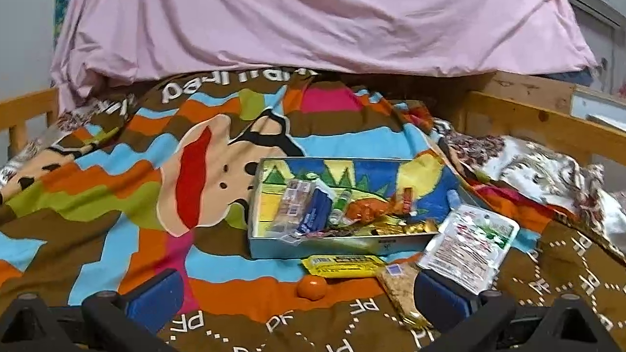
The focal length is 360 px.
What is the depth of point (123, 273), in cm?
33.6
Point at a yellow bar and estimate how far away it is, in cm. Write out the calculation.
Position in the image: (340, 264)
Edge pixels: (304, 267), (383, 266)
Apparent size = √((383 - 304)² + (267 - 266)²) = 79 px
Physical size ≈ 10.0 cm
Depth = focal length × physical size / apparent size = 360 × 10.0 / 79 = 45.6 cm
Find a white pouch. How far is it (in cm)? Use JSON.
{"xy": [469, 246], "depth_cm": 44.4}
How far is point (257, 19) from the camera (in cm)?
88.6
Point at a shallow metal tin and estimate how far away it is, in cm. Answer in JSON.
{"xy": [325, 246], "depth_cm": 47.3}
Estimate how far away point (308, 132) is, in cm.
77.0
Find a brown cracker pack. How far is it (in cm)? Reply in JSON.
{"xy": [402, 287], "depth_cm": 38.5}
